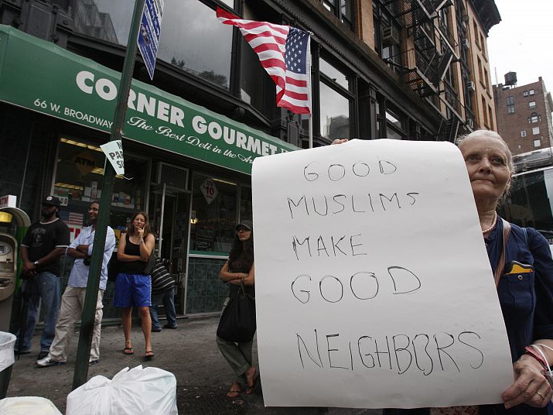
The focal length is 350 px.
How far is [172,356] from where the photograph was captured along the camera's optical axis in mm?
4844

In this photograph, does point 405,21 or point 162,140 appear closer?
point 162,140

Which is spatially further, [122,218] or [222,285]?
[222,285]

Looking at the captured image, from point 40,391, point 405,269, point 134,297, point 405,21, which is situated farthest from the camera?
point 405,21

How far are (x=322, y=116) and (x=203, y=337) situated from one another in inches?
311

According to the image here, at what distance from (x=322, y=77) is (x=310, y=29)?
1473 millimetres

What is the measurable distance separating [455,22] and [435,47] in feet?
24.6

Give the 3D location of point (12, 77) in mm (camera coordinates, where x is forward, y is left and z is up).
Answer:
(4140, 3169, 1564)

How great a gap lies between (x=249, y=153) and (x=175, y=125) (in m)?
1.79

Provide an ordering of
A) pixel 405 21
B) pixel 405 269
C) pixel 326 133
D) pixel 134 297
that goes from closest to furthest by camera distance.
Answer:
1. pixel 405 269
2. pixel 134 297
3. pixel 326 133
4. pixel 405 21

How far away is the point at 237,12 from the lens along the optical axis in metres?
8.96

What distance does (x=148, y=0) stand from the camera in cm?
293

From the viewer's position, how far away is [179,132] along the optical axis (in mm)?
5916

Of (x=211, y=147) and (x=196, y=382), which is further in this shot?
(x=211, y=147)

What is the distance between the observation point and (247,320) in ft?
12.1

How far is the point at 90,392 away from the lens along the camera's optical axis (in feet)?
5.81

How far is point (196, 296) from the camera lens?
25.8 ft

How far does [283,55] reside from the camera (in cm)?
606

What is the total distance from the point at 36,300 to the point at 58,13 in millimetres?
4409

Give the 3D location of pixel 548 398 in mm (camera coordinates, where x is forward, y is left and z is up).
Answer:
(1194, -890, -625)

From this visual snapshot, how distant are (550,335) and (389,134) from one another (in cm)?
1408

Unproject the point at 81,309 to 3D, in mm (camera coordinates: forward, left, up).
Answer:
(4530, 2545, -1328)

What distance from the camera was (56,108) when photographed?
4.51 metres
